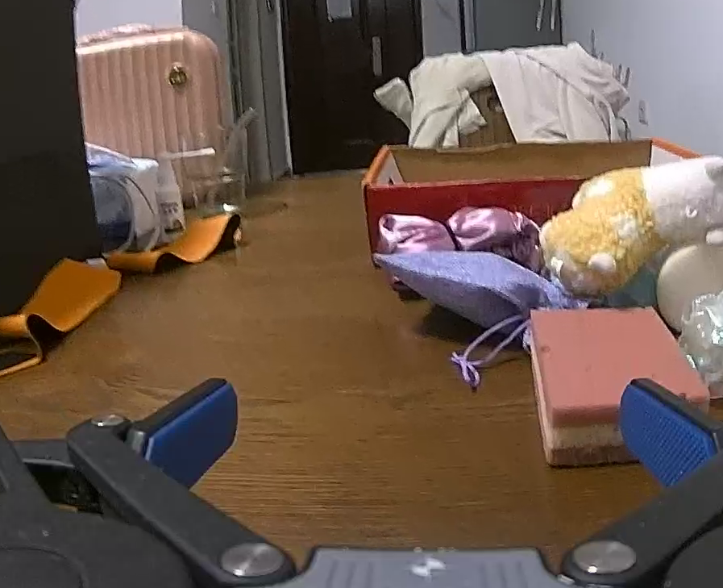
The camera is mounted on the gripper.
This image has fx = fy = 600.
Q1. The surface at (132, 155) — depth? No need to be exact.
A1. Roughly 29in from the viewpoint.

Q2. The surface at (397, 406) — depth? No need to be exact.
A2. Roughly 12in from the viewpoint.

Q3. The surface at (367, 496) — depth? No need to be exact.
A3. Roughly 10in from the viewpoint.

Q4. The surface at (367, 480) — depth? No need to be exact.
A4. Roughly 10in from the viewpoint.

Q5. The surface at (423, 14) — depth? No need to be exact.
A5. Roughly 179in from the viewpoint.

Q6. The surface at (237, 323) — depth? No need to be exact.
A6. Roughly 17in from the viewpoint.

